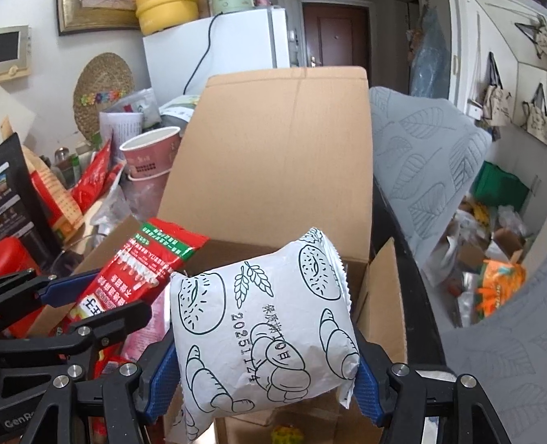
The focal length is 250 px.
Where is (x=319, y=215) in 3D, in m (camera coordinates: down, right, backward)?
(-0.006, 0.043, -0.233)

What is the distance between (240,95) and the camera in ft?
0.991

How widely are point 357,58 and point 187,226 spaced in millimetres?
3706

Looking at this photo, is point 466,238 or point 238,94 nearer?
point 238,94

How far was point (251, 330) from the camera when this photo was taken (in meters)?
0.077

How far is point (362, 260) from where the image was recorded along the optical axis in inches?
8.36

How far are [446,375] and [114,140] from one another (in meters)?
0.624

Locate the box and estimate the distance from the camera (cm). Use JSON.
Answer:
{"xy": [270, 156], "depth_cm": 26.2}

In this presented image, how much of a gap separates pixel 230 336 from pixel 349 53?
3.814 meters

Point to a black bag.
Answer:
(5,197)

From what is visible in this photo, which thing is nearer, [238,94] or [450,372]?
[450,372]

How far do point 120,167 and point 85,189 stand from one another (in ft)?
0.334

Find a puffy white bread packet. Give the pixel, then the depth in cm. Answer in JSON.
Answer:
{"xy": [262, 331], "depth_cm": 7.7}

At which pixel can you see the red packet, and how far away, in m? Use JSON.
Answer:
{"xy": [139, 274], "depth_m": 0.141}

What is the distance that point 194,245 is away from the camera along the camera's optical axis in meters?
0.155

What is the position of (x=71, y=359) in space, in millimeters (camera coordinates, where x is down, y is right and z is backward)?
(57, -88, -70)

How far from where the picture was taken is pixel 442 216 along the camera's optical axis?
1.172ft

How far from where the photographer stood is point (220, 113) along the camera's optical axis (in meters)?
0.298

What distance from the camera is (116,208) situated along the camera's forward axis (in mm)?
256

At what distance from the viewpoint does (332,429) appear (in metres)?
0.156

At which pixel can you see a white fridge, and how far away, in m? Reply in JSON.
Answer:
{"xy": [221, 50], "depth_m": 0.686}
